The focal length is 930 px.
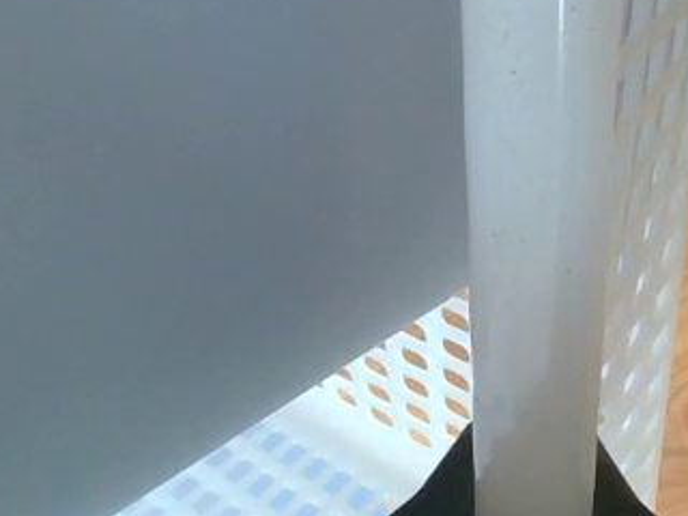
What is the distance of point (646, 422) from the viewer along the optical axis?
0.218m

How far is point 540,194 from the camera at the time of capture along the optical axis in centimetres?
8.2

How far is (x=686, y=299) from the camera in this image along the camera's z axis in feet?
0.797

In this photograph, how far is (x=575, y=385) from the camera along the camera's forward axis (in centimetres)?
9.0

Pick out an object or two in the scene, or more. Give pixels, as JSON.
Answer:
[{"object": "grey bucket", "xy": [16, 97]}]

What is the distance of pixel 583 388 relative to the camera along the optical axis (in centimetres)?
9.1

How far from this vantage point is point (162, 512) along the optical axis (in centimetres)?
29.3

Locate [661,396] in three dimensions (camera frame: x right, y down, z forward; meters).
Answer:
(0.082, 0.036, 0.229)

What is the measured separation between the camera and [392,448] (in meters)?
0.294

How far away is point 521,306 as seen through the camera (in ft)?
0.284
